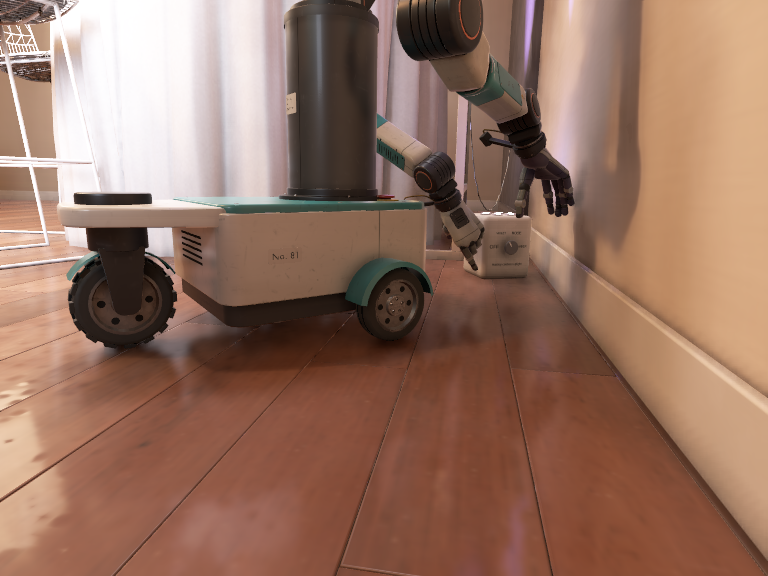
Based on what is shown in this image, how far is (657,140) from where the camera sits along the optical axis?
2.004 feet

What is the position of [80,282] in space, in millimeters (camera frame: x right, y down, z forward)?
(-427, -8, 686)

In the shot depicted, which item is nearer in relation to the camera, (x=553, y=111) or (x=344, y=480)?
(x=344, y=480)

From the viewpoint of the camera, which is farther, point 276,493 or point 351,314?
point 351,314

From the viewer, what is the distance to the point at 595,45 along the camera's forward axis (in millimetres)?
963

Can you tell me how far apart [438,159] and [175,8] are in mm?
950

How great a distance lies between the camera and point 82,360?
0.688 metres

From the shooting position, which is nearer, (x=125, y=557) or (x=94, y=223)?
(x=125, y=557)

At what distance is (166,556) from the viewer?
13.10 inches

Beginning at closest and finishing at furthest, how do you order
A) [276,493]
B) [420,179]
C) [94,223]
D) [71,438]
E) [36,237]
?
[276,493]
[71,438]
[94,223]
[420,179]
[36,237]

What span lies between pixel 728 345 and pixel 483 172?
4.352m

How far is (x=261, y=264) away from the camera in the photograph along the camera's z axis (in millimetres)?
684

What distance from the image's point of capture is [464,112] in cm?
152.9

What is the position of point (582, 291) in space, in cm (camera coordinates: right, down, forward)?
(36.8, 0.7, 90.5)

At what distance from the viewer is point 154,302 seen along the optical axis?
29.57 inches

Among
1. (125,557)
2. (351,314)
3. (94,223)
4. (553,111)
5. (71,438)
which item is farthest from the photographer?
(553,111)

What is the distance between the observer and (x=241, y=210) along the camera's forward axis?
65.8cm

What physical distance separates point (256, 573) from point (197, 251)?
536 millimetres

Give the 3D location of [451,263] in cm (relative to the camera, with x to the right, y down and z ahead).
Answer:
(21.8, -7.9, 157.1)

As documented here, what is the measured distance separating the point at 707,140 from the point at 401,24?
1.341ft

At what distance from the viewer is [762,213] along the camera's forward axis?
38.3cm

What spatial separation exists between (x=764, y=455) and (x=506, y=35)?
467.7 cm

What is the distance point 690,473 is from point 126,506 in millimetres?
482
